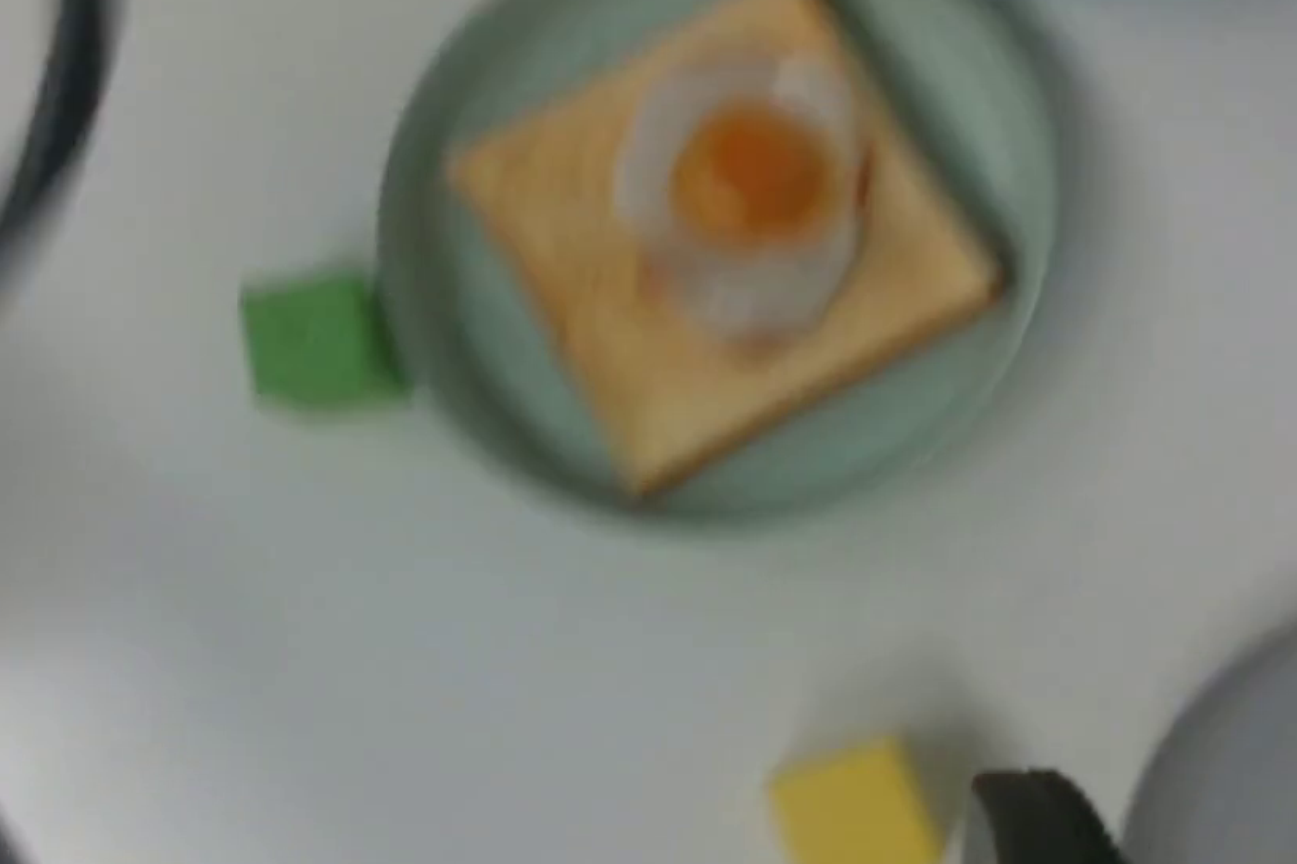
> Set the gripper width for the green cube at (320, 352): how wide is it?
0.038 metres
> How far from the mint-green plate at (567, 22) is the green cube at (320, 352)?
0.124 metres
